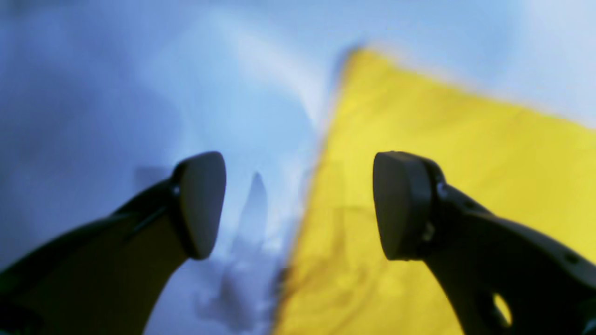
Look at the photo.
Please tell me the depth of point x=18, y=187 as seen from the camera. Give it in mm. 182
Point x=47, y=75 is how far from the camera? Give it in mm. 184
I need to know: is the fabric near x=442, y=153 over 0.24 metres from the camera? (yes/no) no
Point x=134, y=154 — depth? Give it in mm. 177
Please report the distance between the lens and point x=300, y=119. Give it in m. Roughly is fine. 0.17
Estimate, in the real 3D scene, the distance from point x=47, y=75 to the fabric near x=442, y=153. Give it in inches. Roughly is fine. 11
